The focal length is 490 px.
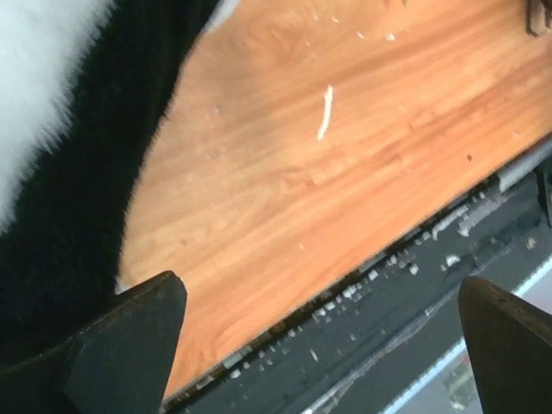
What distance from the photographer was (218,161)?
0.276m

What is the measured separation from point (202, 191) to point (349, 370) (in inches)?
7.10

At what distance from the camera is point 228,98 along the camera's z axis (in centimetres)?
27.2

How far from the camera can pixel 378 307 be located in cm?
36.2

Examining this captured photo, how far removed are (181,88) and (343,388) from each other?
0.240 meters

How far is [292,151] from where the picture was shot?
299 millimetres

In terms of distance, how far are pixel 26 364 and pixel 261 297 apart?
23.3 centimetres

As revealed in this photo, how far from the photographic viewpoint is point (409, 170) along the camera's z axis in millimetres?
351

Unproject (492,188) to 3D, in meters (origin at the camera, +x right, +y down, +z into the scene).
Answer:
(0.188, -0.016, 0.408)

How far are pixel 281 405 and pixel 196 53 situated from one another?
23.1 cm

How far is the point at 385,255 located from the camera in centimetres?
35.7

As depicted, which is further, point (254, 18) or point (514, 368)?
point (254, 18)

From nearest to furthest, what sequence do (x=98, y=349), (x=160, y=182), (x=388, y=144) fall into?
1. (x=98, y=349)
2. (x=160, y=182)
3. (x=388, y=144)

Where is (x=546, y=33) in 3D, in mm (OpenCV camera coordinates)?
(234, -151, 403)

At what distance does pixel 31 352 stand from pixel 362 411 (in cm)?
33.3

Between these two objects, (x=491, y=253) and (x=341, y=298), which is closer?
(x=341, y=298)

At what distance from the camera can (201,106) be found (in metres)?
0.265

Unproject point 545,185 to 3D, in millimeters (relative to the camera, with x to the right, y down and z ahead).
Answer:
(253, -20, 435)

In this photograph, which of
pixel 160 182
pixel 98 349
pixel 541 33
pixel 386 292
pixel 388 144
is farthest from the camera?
pixel 541 33

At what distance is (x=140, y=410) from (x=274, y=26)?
0.221m

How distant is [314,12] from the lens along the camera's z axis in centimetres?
28.8

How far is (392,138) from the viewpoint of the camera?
33.6 cm

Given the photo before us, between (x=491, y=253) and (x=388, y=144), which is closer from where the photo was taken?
(x=388, y=144)
